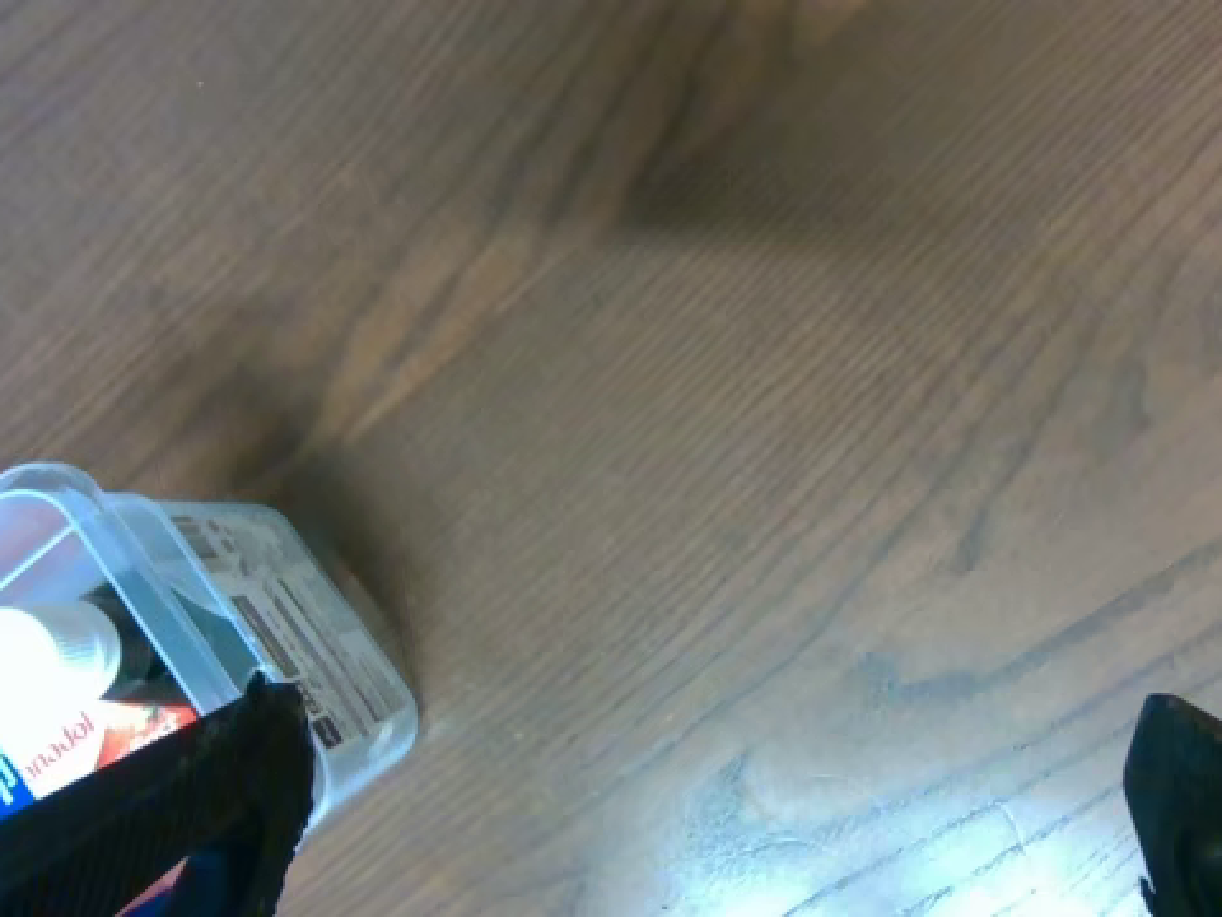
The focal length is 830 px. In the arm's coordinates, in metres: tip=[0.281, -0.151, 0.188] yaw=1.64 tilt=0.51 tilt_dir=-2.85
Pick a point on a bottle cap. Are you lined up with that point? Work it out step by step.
Bottle cap: pixel (31, 658)
Where the gripper would land: (787, 596)
Offset right in the image ≈ -0.178 m
Offset up in the image ≈ -0.009 m
Image right, in the arm's axes = (cos(yaw), sin(yaw)) = (cos(1.64), sin(1.64)) = (-0.069, 0.998)
Image up, in the arm's axes = (-sin(yaw), cos(yaw)) = (-0.998, -0.069)
Move = offset right × image right + offset up × image up = -0.178 × (-0.069, 0.998) + (-0.009) × (-0.998, -0.069) = (0.021, -0.177) m
New position = tip + move = (0.281, -0.151) + (0.021, -0.177) = (0.302, -0.328) m
Length of the move = √(0.021² + (-0.177)²) = 0.178 m
Lined up (within 0.02 m)? 0.178 ≥ 0.02, so no
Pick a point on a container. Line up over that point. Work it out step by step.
Container: pixel (212, 574)
Where the gripper would land: (787, 596)
Offset right in the image ≈ -0.167 m
Offset up in the image ≈ 0.009 m
Image right, in the arm's axes = (cos(yaw), sin(yaw)) = (cos(1.64), sin(1.64)) = (-0.069, 0.998)
Image up, in the arm's axes = (-sin(yaw), cos(yaw)) = (-0.998, -0.069)
Move = offset right × image right + offset up × image up = -0.167 × (-0.069, 0.998) + 0.009 × (-0.998, -0.069) = (0.003, -0.167) m
New position = tip + move = (0.281, -0.151) + (0.003, -0.167) = (0.284, -0.318) m
Length of the move = √(0.003² + (-0.167)²) = 0.167 m
Already lined up (within 0.02 m)? 0.167 ≥ 0.02, so no
